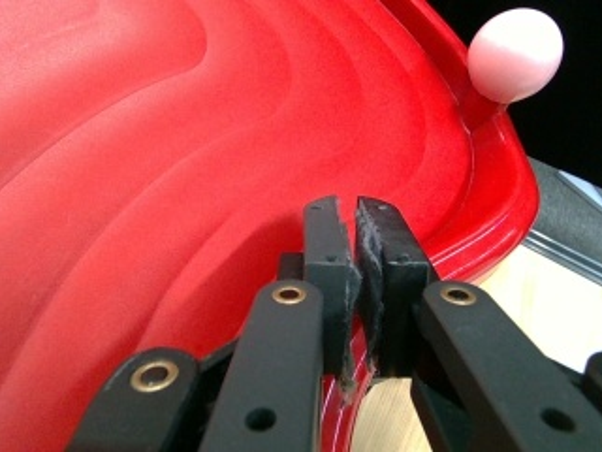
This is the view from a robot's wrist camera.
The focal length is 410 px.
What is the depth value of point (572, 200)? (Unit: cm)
about 136.0 centimetres
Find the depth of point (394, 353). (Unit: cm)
about 8.4 centimetres
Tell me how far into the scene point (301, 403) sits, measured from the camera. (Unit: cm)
about 5.0 centimetres
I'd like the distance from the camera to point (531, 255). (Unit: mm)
about 517 millimetres
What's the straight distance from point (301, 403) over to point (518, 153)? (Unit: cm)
about 13.2 centimetres
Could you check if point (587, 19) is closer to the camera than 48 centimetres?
no
